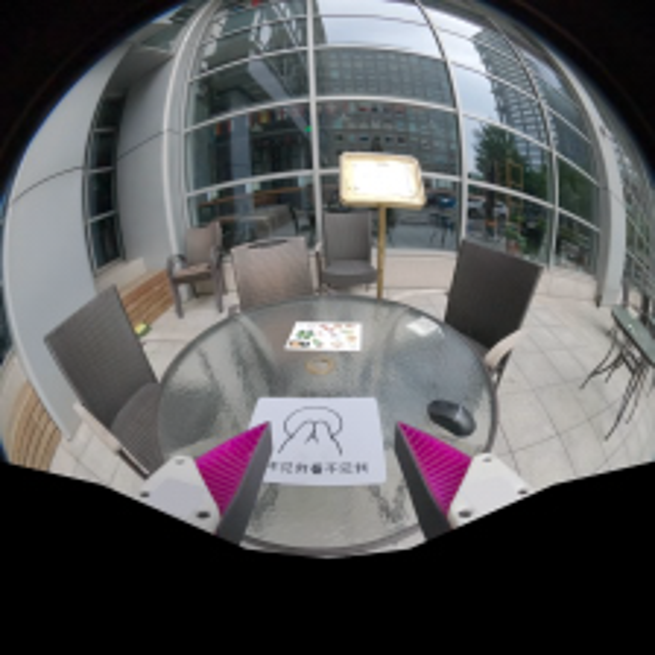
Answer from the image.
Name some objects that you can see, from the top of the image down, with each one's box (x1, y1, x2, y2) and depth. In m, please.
- gold sign stand: [339, 152, 427, 298], 1.127 m
- brown wicker chair: [316, 211, 377, 289], 2.764 m
- brown wicker chair: [167, 222, 225, 319], 2.877 m
- brown wicker chair: [231, 237, 313, 310], 1.572 m
- brown wicker chair: [444, 240, 544, 383], 1.147 m
- wooden bench: [120, 272, 173, 325], 2.505 m
- sticker sheet: [284, 322, 363, 351], 0.778 m
- white paper with drawing: [251, 398, 386, 485], 0.446 m
- black computer mouse: [427, 401, 477, 436], 0.423 m

